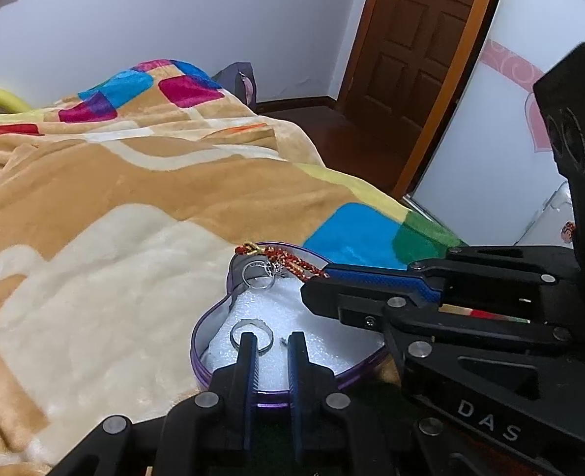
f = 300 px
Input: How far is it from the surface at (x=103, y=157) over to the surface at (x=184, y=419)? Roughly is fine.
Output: Approx. 25 cm
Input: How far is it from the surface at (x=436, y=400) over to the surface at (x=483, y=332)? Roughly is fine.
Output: Approx. 3 cm
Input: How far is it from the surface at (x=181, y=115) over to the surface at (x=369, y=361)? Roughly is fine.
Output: Approx. 53 cm
